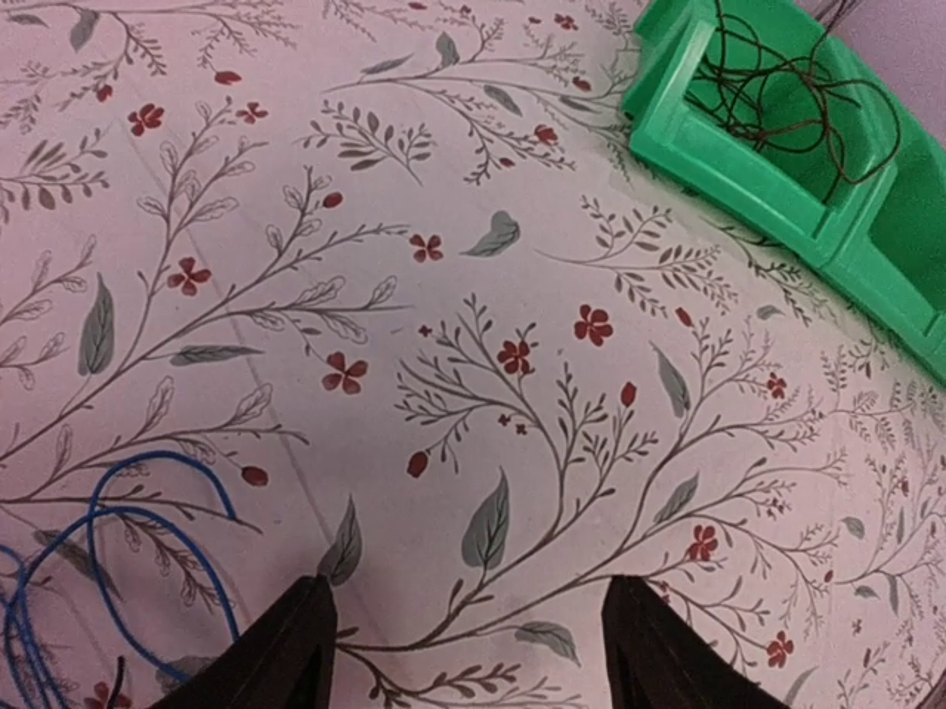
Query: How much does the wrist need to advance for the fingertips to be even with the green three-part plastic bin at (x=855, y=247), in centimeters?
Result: 13.9 centimeters
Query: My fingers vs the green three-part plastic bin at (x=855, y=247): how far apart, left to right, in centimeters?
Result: Right by 19.3 centimeters
